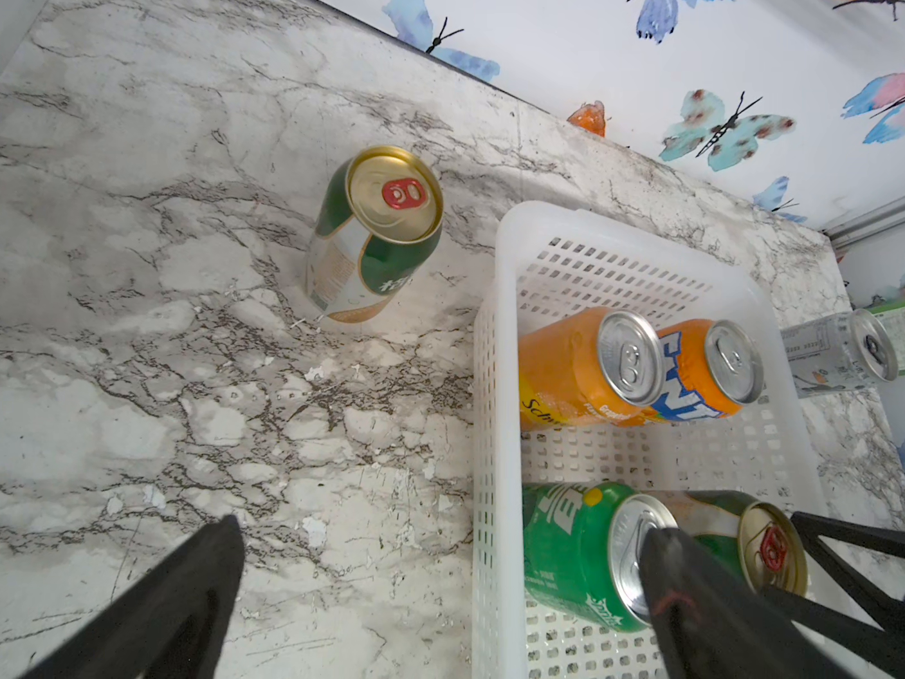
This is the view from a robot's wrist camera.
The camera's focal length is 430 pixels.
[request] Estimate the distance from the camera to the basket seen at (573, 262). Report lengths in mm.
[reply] It's roughly 313 millimetres from the lens.
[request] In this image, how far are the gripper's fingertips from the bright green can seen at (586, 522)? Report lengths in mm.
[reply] Around 148 millimetres, I'd say.
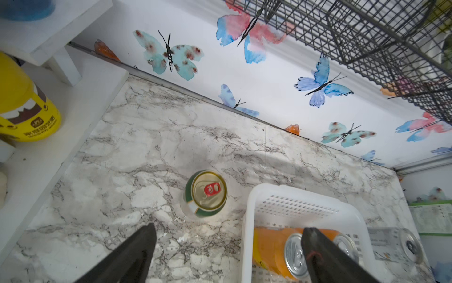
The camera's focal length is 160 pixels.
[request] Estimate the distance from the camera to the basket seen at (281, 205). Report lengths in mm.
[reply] It's roughly 311 millimetres from the lens.
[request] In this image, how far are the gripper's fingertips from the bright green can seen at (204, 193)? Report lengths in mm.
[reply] Around 132 millimetres, I'd say.
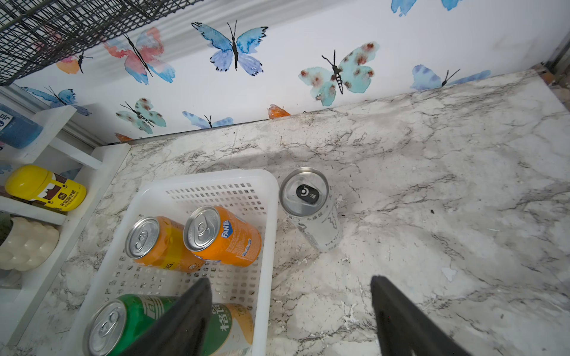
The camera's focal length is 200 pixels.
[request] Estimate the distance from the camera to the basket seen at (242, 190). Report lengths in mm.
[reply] It's roughly 312 millimetres from the lens.
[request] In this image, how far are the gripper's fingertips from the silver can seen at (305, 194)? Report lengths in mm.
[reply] Around 115 millimetres, I'd say.
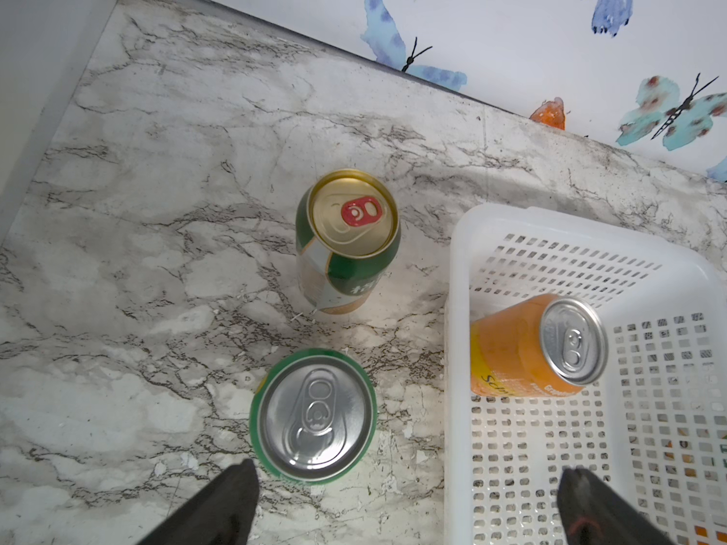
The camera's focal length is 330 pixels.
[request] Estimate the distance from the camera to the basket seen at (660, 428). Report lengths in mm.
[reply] It's roughly 299 millimetres from the lens.
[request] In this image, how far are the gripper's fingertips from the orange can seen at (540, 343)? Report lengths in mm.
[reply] Around 131 millimetres, I'd say.
